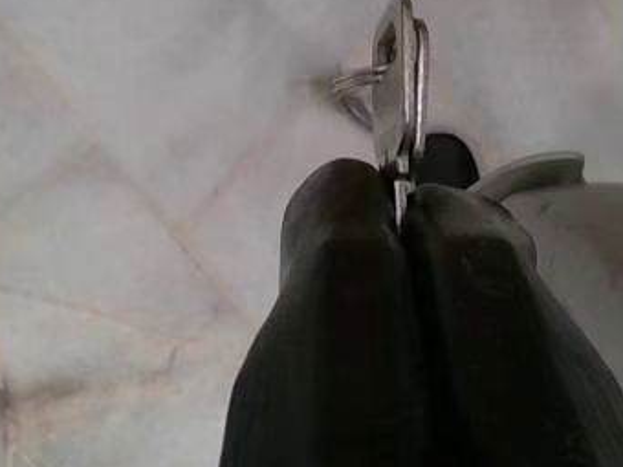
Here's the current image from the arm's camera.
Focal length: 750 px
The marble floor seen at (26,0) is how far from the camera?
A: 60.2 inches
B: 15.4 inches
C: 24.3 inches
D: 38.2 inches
C

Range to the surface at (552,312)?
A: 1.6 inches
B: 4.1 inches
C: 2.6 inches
C

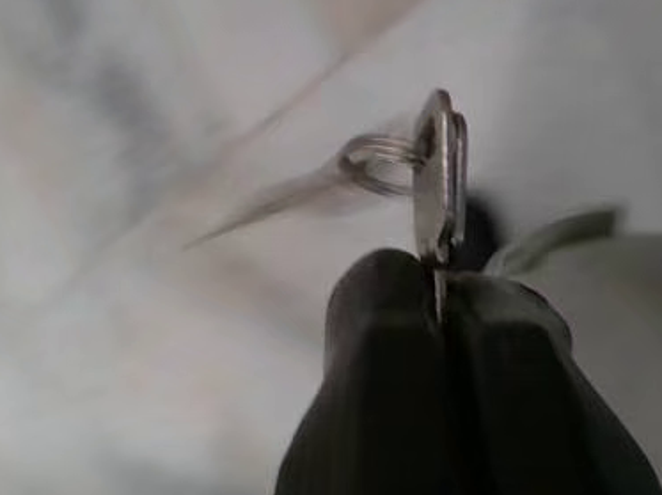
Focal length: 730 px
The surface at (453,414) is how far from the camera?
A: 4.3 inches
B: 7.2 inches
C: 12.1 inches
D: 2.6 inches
D

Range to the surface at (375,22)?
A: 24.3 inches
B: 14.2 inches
A

